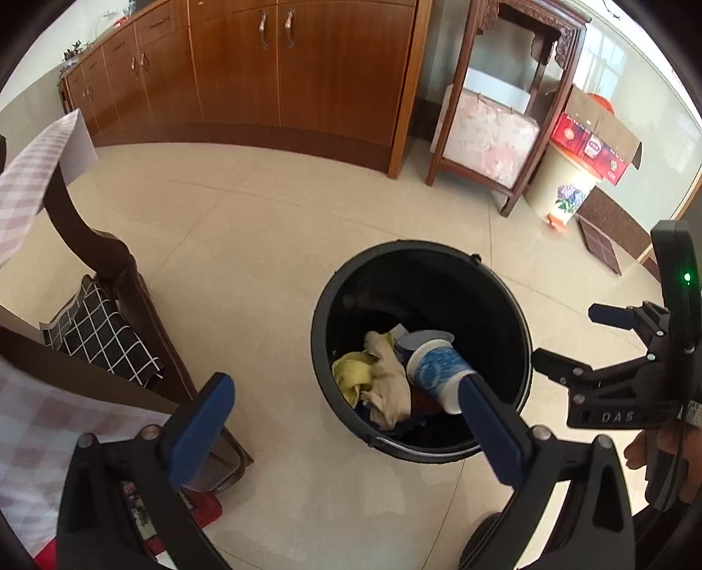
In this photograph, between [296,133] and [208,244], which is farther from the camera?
[296,133]

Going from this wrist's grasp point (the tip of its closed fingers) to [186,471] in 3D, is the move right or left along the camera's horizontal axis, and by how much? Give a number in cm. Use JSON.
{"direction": "left", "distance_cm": 5.0}

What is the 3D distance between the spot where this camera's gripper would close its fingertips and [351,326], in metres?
0.240

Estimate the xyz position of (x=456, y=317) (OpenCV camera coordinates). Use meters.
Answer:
(0.164, 0.027, 0.364)

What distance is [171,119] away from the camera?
811 millimetres

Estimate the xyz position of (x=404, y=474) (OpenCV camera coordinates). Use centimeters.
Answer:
(10.3, 29.7, 37.7)

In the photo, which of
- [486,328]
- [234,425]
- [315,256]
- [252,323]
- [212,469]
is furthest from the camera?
[315,256]

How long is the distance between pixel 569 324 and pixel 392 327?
1.861ft

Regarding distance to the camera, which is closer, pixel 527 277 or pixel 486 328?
pixel 486 328

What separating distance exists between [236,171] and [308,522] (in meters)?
0.962

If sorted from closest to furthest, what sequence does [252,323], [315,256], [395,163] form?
[252,323] < [315,256] < [395,163]

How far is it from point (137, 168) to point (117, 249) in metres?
0.798

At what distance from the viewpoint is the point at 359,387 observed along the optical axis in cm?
33.4

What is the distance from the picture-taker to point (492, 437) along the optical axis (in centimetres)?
7.4

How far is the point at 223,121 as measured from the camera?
785 mm

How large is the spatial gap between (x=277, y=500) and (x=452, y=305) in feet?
1.365

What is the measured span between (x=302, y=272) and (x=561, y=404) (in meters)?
0.691

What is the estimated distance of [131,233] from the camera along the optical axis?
0.624 meters

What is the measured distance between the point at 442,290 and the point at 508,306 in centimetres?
9.9

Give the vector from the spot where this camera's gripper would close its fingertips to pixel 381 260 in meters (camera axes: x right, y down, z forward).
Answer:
(0.043, -0.079, 0.173)

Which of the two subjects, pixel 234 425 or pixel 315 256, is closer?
pixel 234 425

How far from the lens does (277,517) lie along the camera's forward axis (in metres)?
0.323

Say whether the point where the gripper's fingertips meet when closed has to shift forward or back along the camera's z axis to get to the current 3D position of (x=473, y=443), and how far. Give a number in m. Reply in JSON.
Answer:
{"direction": "forward", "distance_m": 0.060}

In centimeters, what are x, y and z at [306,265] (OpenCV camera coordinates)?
(-8.0, -7.4, 58.6)

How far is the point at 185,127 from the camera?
84.5 cm

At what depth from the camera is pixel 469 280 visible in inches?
12.37

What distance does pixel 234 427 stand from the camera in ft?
1.309
